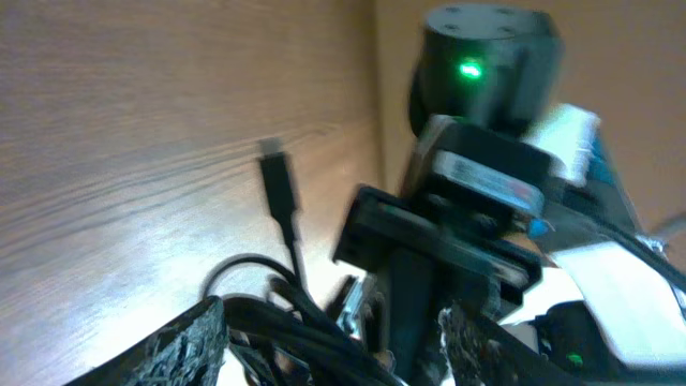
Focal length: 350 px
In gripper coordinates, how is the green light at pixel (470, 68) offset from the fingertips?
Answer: 6.4 centimeters to the right / 5.2 centimeters up / 11.2 centimeters forward
